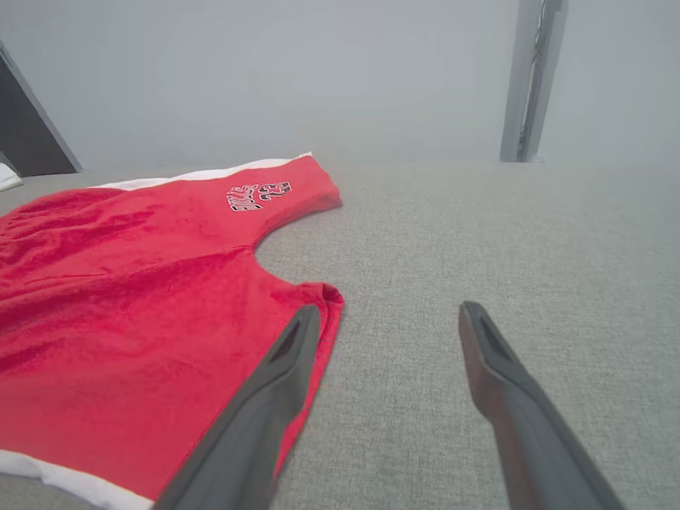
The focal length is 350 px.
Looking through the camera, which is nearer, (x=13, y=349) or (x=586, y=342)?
(x=586, y=342)

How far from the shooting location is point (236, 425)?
6.8 centimetres

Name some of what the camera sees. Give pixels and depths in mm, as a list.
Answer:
- post [526, 78]: 544 mm

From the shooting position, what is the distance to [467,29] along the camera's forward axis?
1.725 ft

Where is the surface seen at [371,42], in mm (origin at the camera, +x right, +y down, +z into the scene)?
(50, -332, 572)

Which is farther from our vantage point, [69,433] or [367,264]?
[367,264]

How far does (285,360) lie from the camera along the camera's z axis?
8.5 centimetres

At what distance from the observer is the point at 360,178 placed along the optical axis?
373 millimetres

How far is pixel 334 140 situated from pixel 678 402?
0.638 meters

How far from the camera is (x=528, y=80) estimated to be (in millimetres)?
545

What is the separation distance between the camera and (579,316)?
0.621 feet

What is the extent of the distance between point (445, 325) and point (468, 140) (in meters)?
0.518

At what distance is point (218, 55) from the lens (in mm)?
646

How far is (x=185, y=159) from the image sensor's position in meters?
0.800

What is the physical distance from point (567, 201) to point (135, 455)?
34.5cm

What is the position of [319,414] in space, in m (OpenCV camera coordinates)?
(-0.011, 0.080, 0.172)

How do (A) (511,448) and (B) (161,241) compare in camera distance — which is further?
(B) (161,241)

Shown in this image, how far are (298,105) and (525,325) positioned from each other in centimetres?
59.2
